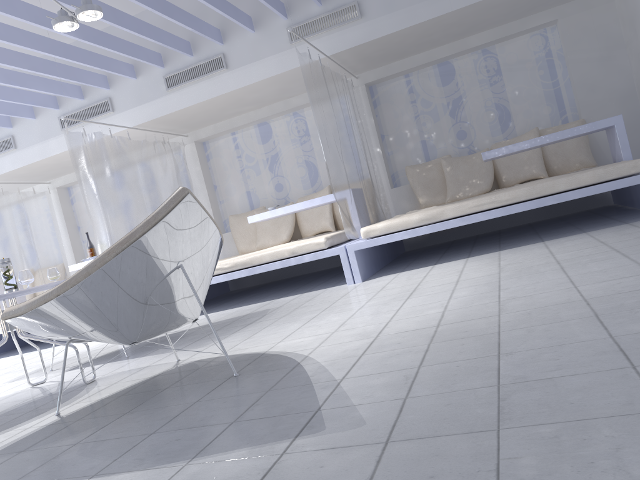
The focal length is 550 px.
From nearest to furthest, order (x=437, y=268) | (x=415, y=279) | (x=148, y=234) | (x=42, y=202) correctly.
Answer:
1. (x=148, y=234)
2. (x=415, y=279)
3. (x=437, y=268)
4. (x=42, y=202)

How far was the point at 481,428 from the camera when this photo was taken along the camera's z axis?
1113mm

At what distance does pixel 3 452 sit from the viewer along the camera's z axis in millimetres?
1873

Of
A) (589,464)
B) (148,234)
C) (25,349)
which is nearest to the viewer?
(589,464)

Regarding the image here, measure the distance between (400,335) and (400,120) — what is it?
4444 millimetres

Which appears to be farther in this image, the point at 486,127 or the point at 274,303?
the point at 486,127

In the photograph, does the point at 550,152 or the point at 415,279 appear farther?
the point at 550,152

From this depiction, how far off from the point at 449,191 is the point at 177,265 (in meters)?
3.97

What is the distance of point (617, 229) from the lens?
3.54 meters

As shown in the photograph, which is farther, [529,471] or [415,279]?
[415,279]

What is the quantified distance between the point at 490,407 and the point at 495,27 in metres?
5.24

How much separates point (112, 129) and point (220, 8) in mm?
2014

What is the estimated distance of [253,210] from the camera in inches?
260

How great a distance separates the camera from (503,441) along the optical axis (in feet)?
3.38

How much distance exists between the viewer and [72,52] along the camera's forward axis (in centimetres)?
494

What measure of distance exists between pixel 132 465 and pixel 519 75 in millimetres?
5518

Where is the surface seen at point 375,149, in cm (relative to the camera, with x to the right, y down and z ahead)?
(61, -100, 608)

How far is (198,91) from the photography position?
5.57 metres

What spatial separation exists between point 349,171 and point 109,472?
3753mm

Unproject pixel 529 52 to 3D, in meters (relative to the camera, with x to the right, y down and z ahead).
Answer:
(2.16, -1.92, 5.70)

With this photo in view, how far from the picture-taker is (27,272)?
2.63m

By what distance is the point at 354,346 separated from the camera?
2.12 meters

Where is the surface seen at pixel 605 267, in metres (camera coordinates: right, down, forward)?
(1.25, 0.12, 2.41)
